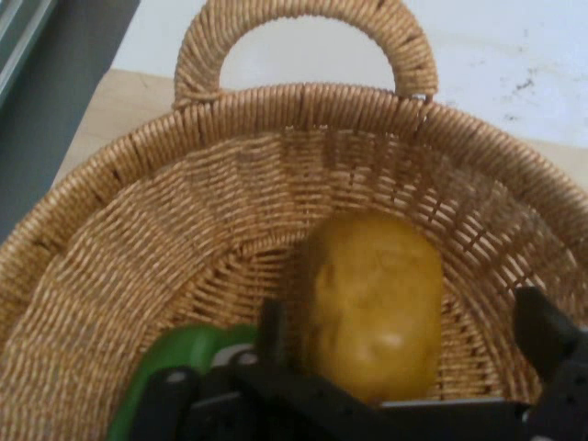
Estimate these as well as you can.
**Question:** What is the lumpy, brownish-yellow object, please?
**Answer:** It looks like a potato, possibly a toy one.

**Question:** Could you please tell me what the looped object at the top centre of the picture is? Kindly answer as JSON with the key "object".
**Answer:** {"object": "woven basket handle"}

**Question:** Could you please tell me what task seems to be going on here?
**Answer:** A robotic gripper seems to be picking up an item from a container or placing one into it.

**Question:** Nearer to camera: the spot at (x=510, y=192), or the spot at (x=500, y=30)? Answer in a sentence.
**Answer:** Between the spot at (x=510, y=192) and the spot at (x=500, y=30), the lens is nearest to the spot at (x=510, y=192).

**Question:** What depth would a depth sensor at the camera report for the potato at (x=377, y=303)? Answer in a sentence.
**Answer:** The potato at (x=377, y=303) appears at a camera distance of 20.4cm.

**Question:** Find the distance between the spot at (x=392, y=107) and the camera. Answer in a sentence.
**Answer:** Relative to the camera, the spot at (x=392, y=107) sits at a depth of 23.3cm.

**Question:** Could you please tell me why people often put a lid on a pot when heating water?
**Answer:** A lid traps heat and steam, so the water comes to the boil faster and uses less energy.

**Question:** Looking at this photo, what's the depth of the spot at (x=385, y=145)? Answer in a sentence.
**Answer:** Seen from the camera, the spot at (x=385, y=145) lies at a depth of 25.3cm.

